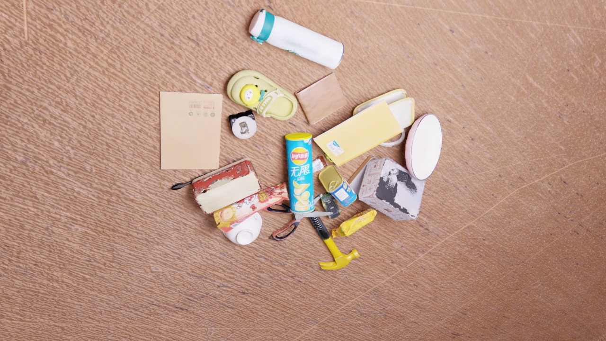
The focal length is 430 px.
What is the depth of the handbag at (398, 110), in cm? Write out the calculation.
Edges: (364, 101), (401, 142)
Real size parallel to the image plane ≈ 15.3 cm
Apparent size = √((401 − 364)² + (142 − 101)²) = 55 px
Distance from the camera = focal length × real size / apparent size = 430 × 15.3 / 55 = 119.6 cm
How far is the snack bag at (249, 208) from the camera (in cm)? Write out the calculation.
Edges: (216, 224), (287, 188)
Real size parallel to the image plane ≈ 21.4 cm
Apparent size = √((287 − 216)² + (224 − 188)²) = 80 px
Distance from the camera = focal length × real size / apparent size = 430 × 21.4 / 80 = 115.0 cm
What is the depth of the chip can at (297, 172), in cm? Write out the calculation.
Edges: (298, 132), (301, 212)
Real size parallel to the image plane ≈ 21.7 cm
Apparent size = √((301 − 298)² + (212 − 132)²) = 80 px
Distance from the camera = focal length × real size / apparent size = 430 × 21.7 / 80 = 116.6 cm
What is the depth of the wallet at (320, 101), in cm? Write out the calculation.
Edges: (302, 109), (341, 88)
Real size parallel to the image plane ≈ 11.5 cm
Apparent size = √((341 − 302)² + (109 − 88)²) = 44 px
Distance from the camera = focal length × real size / apparent size = 430 × 11.5 / 44 = 112.4 cm
